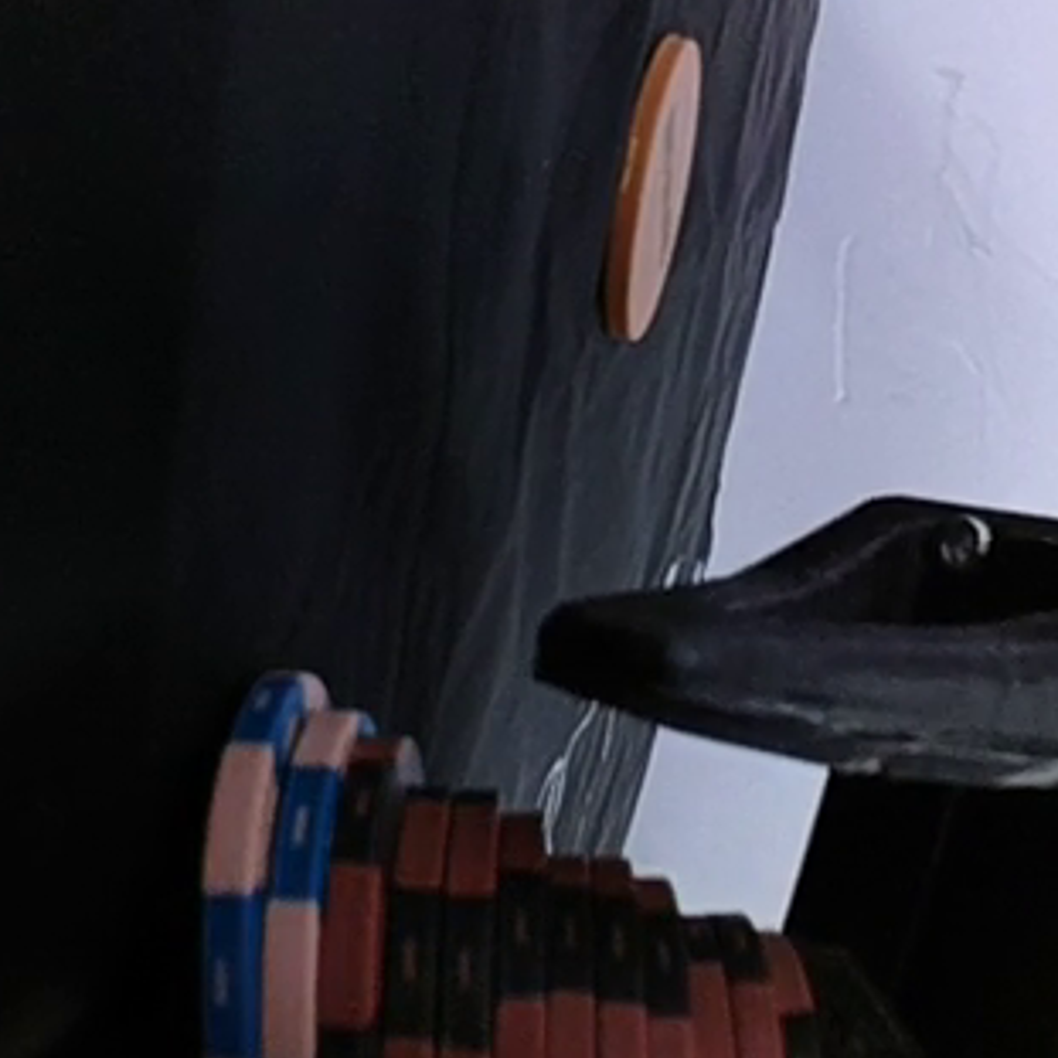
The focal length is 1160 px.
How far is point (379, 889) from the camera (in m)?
0.064
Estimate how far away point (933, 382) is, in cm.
59.7
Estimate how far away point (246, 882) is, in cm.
6.1
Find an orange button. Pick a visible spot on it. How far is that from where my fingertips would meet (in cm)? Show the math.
Where the fingertips would meet: at (542, 1004), depth ≈ 9.4 cm
Orange button: at (651, 185), depth ≈ 16.1 cm
Forward = object depth − fingertip depth = 16.1 − 9.4 = 6.7 cm
Right of the fingertips ≈ 1.6 cm
Down from the fingertips ≈ -8.4 cm
Straight-line distance = √(forward² + right² + down²) = √(6.7² + 1.6² + (-8.4)²) = 10.9 cm
